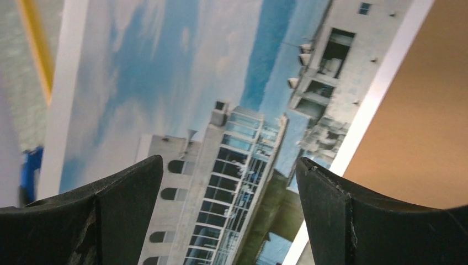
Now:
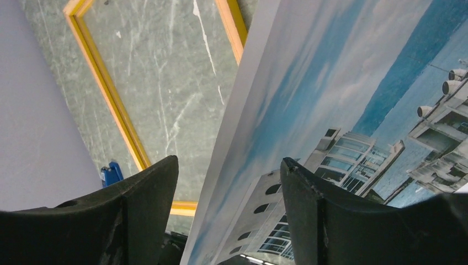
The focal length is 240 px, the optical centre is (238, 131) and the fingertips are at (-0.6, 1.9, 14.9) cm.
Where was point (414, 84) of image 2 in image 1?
[277, 59]
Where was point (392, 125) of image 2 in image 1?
[272, 99]
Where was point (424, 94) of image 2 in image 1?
[287, 67]
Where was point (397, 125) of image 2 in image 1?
[277, 98]
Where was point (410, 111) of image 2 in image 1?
[283, 84]
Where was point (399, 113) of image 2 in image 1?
[274, 86]
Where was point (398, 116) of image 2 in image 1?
[274, 90]
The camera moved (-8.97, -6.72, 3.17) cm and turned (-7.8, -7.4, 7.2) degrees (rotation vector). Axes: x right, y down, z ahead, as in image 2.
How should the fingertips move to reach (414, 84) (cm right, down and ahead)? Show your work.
In image 1: (277, 59)
Lens distortion: small
With the camera's turn undone = (277, 59) rotated by (7.8, 7.4, -7.2) degrees = (300, 12)
Shift in x = 300 - 414 = -114 px
Pixels from centre = 300 - 238 = 62 px
Depth = (focal length * move right - pixels from centre * move ahead) / shift = (240 * (-8.97) - 62 * 3.17) / (-114) = (-2152.8 - 196.54) / (-114) = -2349.34 / (-114) = 20.6 cm
Right of the camera ≈ 15.3 cm
Down from the camera ≈ -4.1 cm
Offset = (right, down, depth) - fingertips = (15.3, -4.1, 20.6) - (-0.6, 1.9, 14.9) = (15.9, -6.0, 5.7) cm
Would closing now pinch that exact spot? no
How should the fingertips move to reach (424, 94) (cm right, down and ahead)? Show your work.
In image 1: (287, 67)
Lens distortion: small
With the camera's turn undone = (287, 67) rotated by (7.8, 7.4, -7.2) degrees = (312, 19)
Shift in x = 312 - 424 = -112 px
Pixels from centre = 312 - 238 = 74 px
Depth = (focal length * move right - pixels from centre * move ahead) / shift = (240 * (-8.97) - 74 * 3.17) / (-112) = (-2152.8 - 234.58) / (-112) = -2387.38 / (-112) = 21.3 cm
Right of the camera ≈ 16.8 cm
Down from the camera ≈ -3.3 cm
Offset = (right, down, depth) - fingertips = (16.8, -3.3, 21.3) - (-0.6, 1.9, 14.9) = (17.4, -5.2, 6.4) cm
Would closing now pinch that exact spot? no
